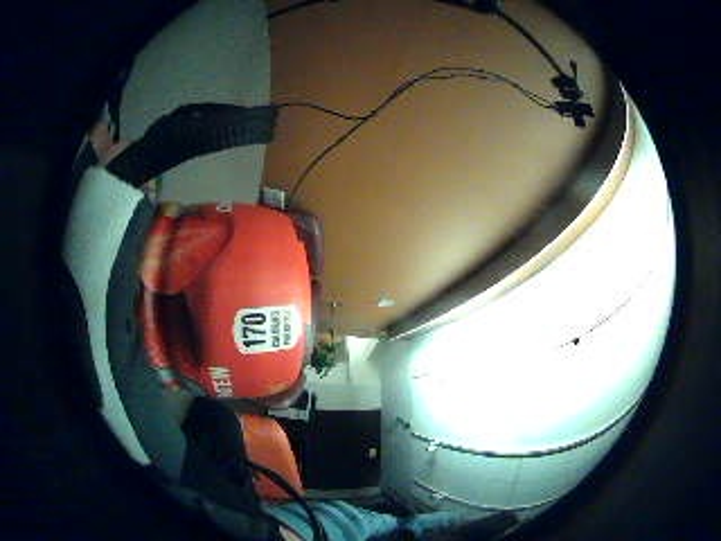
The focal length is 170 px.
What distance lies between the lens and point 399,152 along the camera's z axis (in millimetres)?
575

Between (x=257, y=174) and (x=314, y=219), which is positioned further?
(x=314, y=219)

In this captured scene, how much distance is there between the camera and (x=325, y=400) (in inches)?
140.16

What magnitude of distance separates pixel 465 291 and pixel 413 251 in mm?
718

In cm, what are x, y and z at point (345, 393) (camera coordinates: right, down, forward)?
(-52.2, 345.4, 368.4)

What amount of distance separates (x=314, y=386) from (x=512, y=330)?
4.367 m

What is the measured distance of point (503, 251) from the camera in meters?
0.974

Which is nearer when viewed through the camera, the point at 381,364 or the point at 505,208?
the point at 505,208

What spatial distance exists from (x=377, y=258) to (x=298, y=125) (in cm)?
87.2

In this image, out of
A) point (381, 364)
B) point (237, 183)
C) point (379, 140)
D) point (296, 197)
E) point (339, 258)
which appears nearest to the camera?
point (237, 183)

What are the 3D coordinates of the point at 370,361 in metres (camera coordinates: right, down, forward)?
(0.118, 2.557, 3.899)

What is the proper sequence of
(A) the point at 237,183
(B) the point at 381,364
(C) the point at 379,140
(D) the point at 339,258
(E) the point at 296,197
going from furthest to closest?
(B) the point at 381,364, (D) the point at 339,258, (E) the point at 296,197, (C) the point at 379,140, (A) the point at 237,183

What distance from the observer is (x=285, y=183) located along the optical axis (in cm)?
73.9

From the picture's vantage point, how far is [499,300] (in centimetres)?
144.4

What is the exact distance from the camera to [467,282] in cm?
132.4

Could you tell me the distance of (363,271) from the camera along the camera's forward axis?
4.241 feet

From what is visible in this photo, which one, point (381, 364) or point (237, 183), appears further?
point (381, 364)

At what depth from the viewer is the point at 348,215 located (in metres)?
0.856

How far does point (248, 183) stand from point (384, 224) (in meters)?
0.653

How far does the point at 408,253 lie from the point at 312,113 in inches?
35.80

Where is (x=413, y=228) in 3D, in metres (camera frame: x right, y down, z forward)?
(0.258, -0.173, 0.899)

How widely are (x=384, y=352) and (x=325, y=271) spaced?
3.547 metres

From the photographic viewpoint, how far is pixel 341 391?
12.046 ft
